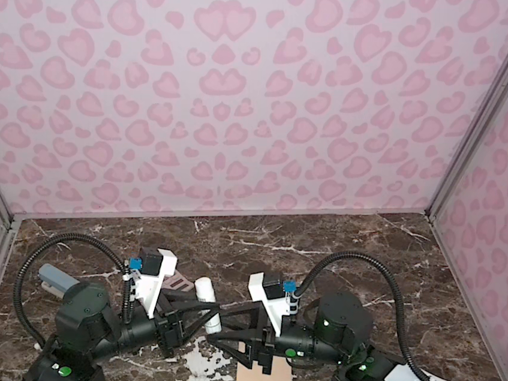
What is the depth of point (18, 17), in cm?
87.5
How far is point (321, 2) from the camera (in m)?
0.869
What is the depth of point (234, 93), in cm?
100.1
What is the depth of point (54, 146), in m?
1.106
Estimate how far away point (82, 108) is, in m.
1.030
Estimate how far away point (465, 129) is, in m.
1.072
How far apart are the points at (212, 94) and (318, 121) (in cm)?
26.0
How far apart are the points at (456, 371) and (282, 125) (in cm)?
65.7
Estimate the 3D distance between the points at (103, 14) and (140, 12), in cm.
7.3
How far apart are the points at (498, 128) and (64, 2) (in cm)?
96.7
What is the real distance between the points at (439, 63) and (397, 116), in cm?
13.9
